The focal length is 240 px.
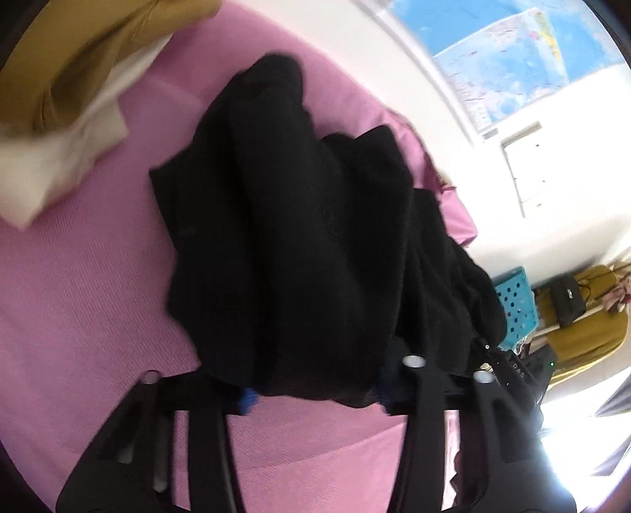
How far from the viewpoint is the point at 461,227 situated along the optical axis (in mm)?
408

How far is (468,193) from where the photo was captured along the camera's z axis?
1.170 ft

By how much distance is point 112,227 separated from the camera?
0.287 feet

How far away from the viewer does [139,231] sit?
98 millimetres

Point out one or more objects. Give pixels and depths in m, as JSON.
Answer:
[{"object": "black sweater", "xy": [300, 245], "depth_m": 0.086}]

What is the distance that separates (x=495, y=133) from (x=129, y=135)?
40.3cm

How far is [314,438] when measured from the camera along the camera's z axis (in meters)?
0.12

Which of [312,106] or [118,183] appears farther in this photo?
[312,106]

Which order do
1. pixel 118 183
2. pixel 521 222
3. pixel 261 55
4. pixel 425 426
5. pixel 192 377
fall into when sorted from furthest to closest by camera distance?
pixel 521 222 > pixel 261 55 > pixel 118 183 > pixel 192 377 > pixel 425 426

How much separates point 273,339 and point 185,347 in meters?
0.05

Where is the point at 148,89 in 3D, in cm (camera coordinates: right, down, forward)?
(-11.7, -11.6, 11.1)

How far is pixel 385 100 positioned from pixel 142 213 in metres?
0.27

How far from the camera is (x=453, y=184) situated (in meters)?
0.34

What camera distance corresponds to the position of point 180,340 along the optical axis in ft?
0.32

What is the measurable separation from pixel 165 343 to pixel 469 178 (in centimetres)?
42.8

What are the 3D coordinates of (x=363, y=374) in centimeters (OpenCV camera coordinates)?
(1.9, 4.6, 8.5)

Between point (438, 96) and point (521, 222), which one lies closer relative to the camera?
point (438, 96)

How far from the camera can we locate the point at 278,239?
8.5 cm
